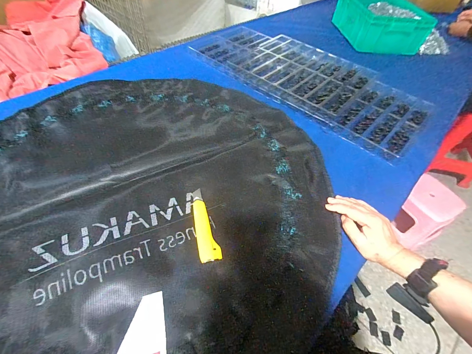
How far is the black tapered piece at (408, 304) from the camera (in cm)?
40.7
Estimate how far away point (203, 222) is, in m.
0.468
